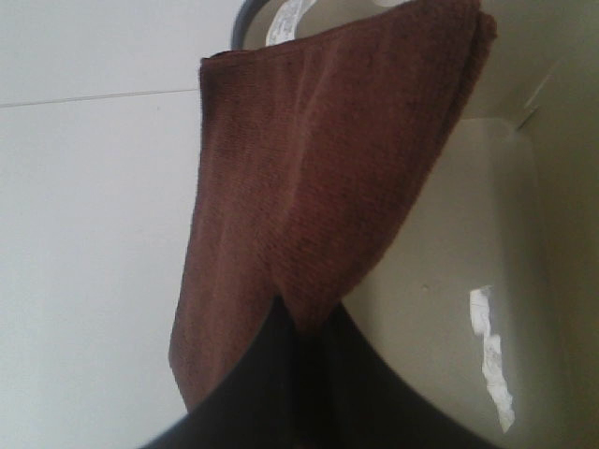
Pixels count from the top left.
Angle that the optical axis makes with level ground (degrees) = 76
